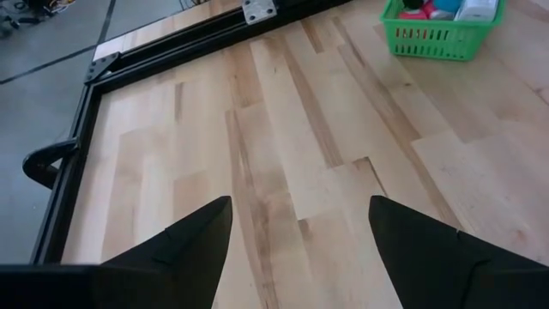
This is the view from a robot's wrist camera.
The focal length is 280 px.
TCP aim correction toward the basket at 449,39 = 17.6cm right, then 7.3cm up
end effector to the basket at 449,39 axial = 22.8cm
